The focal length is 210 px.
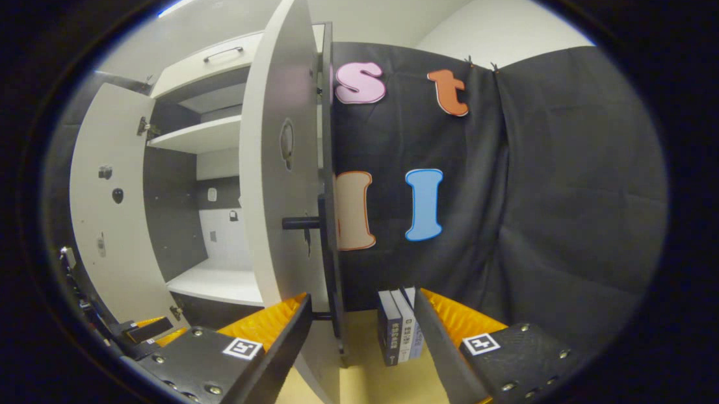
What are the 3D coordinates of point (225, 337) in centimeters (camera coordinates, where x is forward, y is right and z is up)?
(6.2, -6.4, -7.3)

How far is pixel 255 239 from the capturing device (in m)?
0.13

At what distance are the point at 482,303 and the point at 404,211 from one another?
65.7 centimetres

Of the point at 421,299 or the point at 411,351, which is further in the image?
the point at 411,351

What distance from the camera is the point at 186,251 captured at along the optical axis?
0.53 m

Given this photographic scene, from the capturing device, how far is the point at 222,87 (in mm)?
408

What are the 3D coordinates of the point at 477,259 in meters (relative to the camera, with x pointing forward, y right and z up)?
(0.725, 0.488, -0.266)

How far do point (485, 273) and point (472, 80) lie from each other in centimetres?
102.1

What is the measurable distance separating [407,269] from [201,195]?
854 millimetres

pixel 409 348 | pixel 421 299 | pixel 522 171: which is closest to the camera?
pixel 421 299

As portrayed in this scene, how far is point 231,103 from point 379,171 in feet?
1.98

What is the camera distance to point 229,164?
62.4 cm

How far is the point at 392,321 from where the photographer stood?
0.39 meters

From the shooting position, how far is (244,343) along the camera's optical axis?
6.2 centimetres

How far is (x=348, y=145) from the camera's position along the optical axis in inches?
26.68

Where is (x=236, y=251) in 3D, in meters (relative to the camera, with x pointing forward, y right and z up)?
(0.664, -0.464, -0.211)

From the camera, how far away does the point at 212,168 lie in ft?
2.02

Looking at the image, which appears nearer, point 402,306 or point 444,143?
point 402,306

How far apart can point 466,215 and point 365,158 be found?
1.463ft

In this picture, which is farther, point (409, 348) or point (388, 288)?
point (388, 288)

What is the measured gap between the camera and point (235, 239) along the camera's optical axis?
0.66 metres

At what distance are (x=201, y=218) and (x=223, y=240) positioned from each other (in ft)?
0.45

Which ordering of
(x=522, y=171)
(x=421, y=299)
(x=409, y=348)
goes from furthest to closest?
1. (x=522, y=171)
2. (x=409, y=348)
3. (x=421, y=299)
